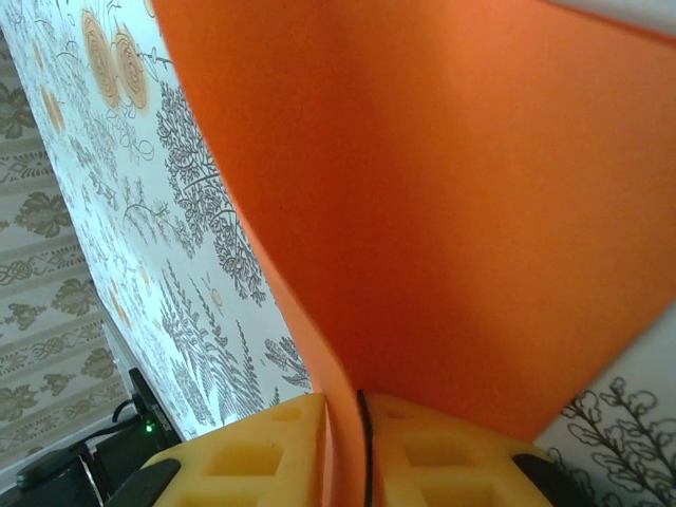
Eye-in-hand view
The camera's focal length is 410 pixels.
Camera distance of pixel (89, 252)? Its depth is about 18.9 in.
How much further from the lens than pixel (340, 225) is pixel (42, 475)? 11.3 in.
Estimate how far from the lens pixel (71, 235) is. Roughly 24.0 in.
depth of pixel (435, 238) The depth is 2.6 in.
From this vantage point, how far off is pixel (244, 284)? The camera is 5.3 in from pixel (244, 284).
